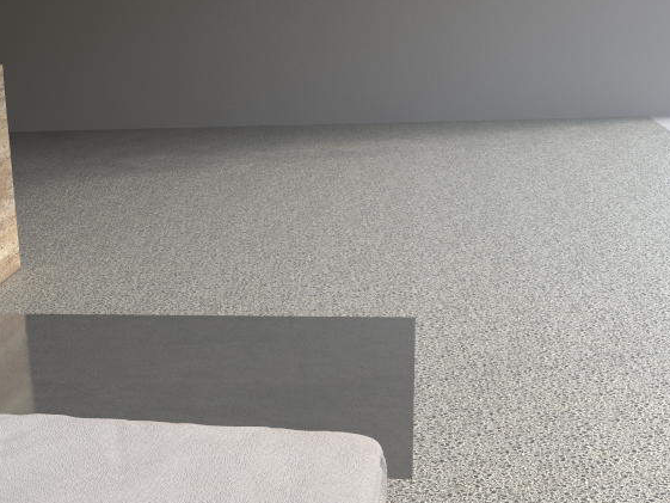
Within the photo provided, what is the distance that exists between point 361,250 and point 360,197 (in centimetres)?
84

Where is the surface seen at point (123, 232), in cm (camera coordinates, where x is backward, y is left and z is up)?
(-400, 81, 7)

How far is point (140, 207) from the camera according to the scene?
442 centimetres

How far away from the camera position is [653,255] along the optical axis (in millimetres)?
3519

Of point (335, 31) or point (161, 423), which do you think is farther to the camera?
point (335, 31)

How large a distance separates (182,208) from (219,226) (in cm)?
38

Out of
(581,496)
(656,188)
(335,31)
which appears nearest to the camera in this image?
(581,496)

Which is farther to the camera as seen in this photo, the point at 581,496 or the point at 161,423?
the point at 581,496

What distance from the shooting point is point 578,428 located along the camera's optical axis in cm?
228

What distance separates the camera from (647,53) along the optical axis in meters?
6.29

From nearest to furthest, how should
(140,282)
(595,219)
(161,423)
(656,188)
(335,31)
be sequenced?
(161,423) < (140,282) < (595,219) < (656,188) < (335,31)

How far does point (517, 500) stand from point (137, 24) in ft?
16.7

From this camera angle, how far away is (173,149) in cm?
580

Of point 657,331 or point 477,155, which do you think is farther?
point 477,155

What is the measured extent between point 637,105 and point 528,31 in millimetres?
766

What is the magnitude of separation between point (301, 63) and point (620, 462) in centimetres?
466

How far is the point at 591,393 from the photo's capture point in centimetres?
245

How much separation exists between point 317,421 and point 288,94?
14.4 ft

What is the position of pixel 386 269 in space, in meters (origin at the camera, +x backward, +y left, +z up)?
(-3.43, -0.16, -0.06)

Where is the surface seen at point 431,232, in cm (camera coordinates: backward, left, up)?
(-388, -35, 7)

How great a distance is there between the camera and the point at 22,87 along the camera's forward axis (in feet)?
21.7

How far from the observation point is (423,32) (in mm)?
6349

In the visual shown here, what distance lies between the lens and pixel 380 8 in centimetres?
633
